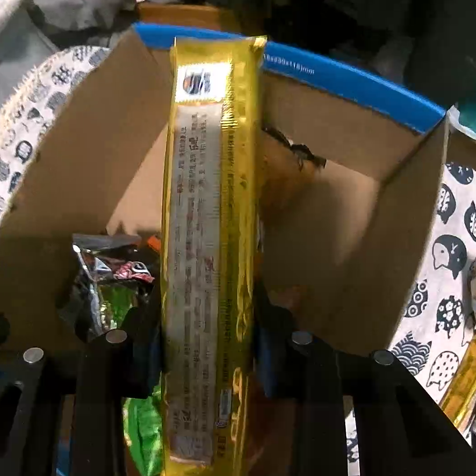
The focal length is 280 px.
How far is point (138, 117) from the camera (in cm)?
23.6
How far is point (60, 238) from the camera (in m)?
0.21
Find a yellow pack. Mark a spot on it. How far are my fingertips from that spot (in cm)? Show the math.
Where the fingertips would meet: pixel (211, 292), depth ≈ 12.9 cm
Yellow pack: pixel (209, 185), depth ≈ 9.5 cm
Ahead = object depth - fingertip depth = 9.5 - 12.9 = -3.4 cm
Right of the fingertips ≈ -0.1 cm
Down from the fingertips ≈ -4.7 cm
Total distance = sqrt(ahead^2 + right^2 + down^2) = sqrt((-3.4)^2 + (-0.1)^2 + (-4.7)^2) = 5.8 cm
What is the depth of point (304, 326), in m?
0.20
